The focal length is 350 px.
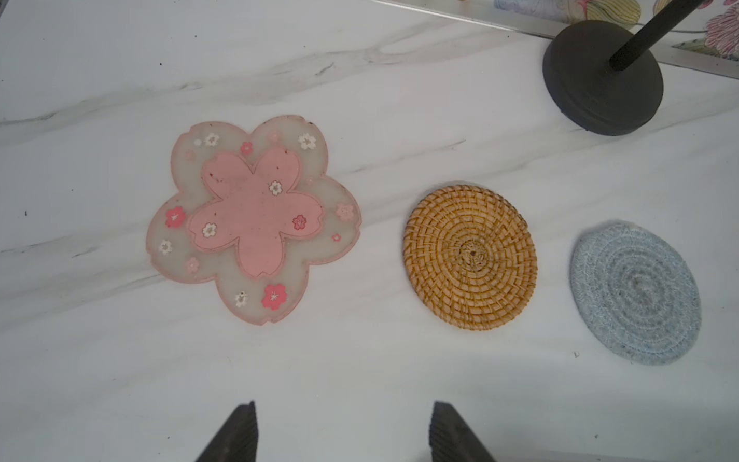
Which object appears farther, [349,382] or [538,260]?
[538,260]

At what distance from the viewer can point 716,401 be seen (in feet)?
0.952

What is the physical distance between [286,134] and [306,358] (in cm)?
16.3

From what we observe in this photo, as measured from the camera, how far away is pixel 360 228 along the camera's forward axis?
0.896ft

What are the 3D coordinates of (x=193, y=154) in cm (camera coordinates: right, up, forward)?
(-13.8, 5.6, 26.2)

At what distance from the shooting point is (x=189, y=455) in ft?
0.700

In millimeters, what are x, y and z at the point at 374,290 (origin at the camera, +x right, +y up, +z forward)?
(2, -41, 262)

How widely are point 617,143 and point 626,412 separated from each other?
216 mm

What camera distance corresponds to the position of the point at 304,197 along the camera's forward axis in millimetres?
269

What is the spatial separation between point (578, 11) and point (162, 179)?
437 millimetres

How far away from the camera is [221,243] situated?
0.248 metres

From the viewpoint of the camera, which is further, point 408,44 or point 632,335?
point 408,44

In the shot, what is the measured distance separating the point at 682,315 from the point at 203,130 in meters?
0.404

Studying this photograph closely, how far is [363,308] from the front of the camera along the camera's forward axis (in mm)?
258

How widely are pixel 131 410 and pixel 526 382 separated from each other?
271mm

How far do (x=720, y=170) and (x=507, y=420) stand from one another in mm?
308

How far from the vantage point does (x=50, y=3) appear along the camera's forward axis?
27.3 centimetres

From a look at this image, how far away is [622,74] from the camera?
13.19 inches

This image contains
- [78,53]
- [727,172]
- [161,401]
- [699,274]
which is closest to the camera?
[161,401]

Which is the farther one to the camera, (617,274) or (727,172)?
(727,172)

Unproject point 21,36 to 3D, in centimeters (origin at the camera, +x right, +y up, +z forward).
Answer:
(-28.4, 14.8, 26.1)

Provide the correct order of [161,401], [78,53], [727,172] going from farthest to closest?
[727,172] > [78,53] > [161,401]

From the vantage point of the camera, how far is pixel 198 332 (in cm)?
23.2
